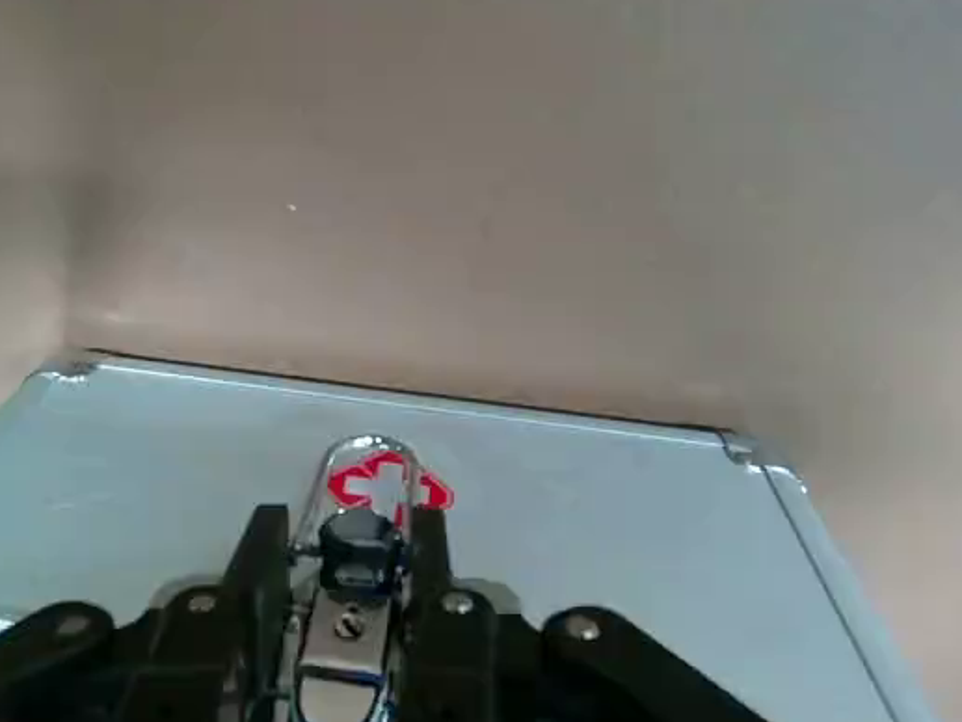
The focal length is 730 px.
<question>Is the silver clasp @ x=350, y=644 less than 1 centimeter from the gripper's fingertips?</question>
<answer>No</answer>
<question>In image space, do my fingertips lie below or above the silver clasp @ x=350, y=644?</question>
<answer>Above</answer>
